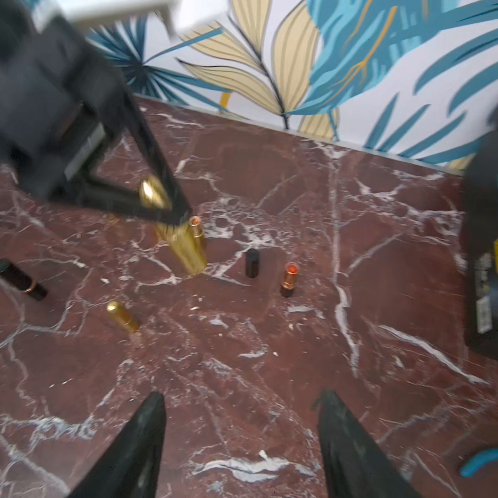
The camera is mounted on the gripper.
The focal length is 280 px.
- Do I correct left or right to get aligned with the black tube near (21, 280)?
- Left.
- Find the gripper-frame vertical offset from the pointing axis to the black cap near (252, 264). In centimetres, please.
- Down 11cm.
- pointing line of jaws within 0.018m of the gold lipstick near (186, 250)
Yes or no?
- No.
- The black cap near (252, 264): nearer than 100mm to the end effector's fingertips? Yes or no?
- No.
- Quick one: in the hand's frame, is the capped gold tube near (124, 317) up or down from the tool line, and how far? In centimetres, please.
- Down 14cm.
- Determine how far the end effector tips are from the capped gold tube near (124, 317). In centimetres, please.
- 29cm.
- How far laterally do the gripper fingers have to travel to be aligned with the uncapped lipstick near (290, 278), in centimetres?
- Right 6cm.
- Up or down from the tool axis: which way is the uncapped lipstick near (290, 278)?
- Down.
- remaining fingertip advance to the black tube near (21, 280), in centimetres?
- 24cm.
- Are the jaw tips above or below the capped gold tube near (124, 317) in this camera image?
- Below.
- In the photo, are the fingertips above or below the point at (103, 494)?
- Above.
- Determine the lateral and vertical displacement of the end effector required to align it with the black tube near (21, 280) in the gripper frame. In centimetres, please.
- Left 29cm, then down 11cm.
